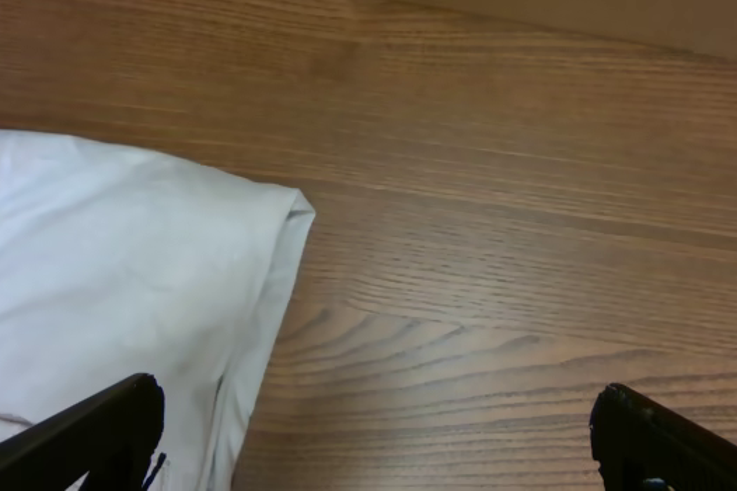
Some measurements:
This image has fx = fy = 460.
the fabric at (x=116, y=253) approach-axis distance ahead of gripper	6.2 inches
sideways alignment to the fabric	6.0 inches left
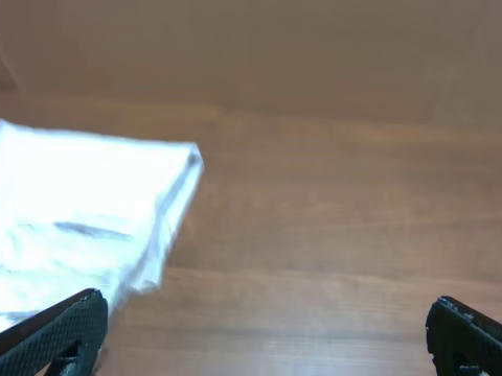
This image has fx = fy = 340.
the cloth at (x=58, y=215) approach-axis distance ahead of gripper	10.6 inches
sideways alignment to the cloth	9.8 inches left
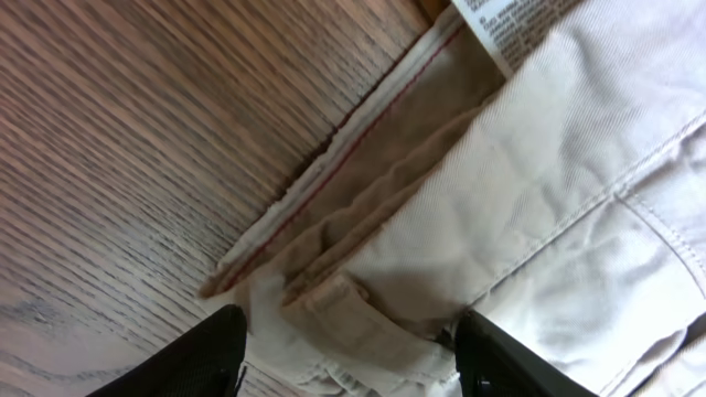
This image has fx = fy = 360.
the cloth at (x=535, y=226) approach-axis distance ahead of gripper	0.2 inches
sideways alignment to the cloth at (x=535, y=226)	1.8 inches right
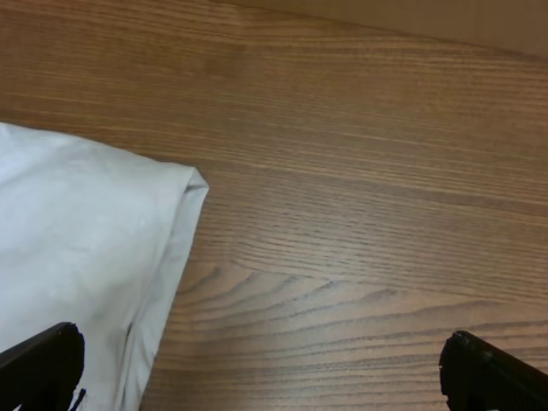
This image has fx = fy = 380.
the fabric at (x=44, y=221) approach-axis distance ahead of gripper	6.2 inches
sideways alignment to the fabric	5.9 inches left
